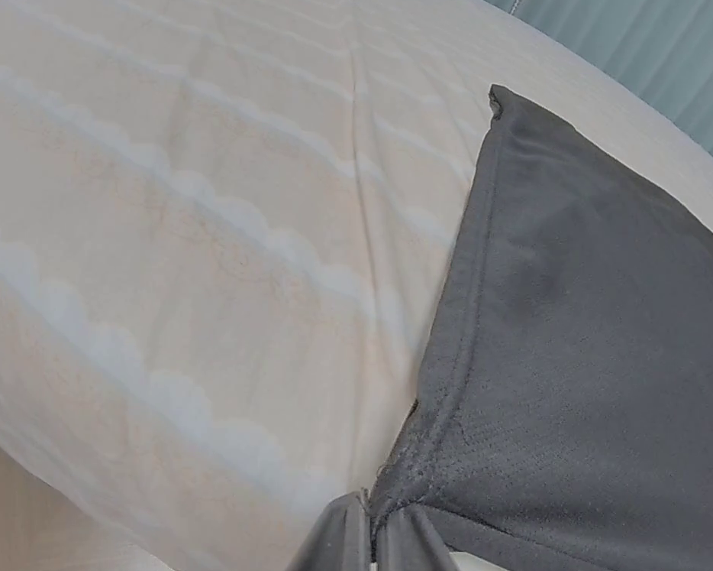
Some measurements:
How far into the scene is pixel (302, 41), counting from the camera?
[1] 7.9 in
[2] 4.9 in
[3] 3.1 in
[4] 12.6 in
[4]
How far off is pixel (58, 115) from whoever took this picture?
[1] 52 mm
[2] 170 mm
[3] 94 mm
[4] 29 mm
[2]
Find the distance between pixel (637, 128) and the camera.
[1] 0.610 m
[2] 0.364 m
[1]
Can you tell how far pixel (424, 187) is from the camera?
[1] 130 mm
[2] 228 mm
[2]
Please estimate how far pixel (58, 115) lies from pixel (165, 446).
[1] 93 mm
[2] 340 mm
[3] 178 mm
[3]
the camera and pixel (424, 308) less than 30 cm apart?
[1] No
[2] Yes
[2]
